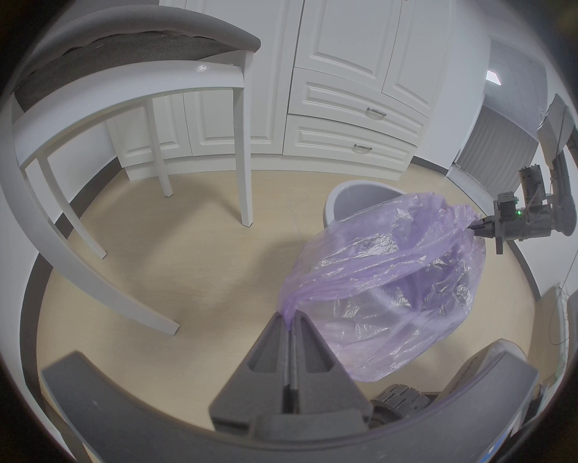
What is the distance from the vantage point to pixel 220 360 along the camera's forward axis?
0.22m

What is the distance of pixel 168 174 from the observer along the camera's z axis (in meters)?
0.61

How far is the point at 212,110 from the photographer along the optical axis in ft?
1.51

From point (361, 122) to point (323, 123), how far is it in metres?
0.18

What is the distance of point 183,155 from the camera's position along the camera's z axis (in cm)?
56.1

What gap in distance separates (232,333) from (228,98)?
0.72 meters

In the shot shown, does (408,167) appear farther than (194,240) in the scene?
Yes

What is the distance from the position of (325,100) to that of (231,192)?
0.53 meters

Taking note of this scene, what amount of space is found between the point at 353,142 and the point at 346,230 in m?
0.72

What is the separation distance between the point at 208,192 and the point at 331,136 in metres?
0.58

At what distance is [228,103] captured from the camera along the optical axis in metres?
0.46

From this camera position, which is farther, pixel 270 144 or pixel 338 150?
pixel 338 150

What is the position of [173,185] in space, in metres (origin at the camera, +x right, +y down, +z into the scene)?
(-0.498, -0.203, 0.564)

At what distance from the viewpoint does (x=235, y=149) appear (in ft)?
0.97

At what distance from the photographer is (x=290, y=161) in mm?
698

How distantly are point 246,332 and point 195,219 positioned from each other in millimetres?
369

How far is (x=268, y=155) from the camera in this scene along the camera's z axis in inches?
25.95

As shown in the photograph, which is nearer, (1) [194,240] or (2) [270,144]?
(1) [194,240]

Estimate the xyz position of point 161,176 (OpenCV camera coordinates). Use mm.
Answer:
(-460, -201, 447)

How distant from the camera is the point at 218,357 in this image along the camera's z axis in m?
0.23

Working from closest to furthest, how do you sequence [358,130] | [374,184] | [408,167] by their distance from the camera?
1. [374,184]
2. [358,130]
3. [408,167]

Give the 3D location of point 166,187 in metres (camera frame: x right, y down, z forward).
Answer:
(-0.459, -0.172, 0.484)

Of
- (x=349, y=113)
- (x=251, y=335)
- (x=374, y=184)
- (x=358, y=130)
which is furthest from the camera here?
(x=358, y=130)
